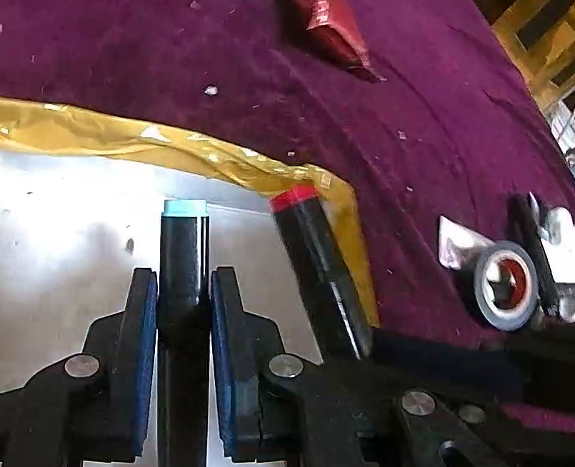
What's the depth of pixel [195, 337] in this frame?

Maybe 0.110 m.

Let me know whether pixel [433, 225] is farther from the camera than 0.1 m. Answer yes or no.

yes

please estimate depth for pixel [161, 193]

It's roughly 0.175 m from the lens.

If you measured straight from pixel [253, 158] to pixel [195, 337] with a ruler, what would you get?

I'd say 0.084 m.

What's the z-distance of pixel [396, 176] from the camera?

The camera is 0.296 m from pixel [396, 176].

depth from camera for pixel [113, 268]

Maybe 0.156 m.

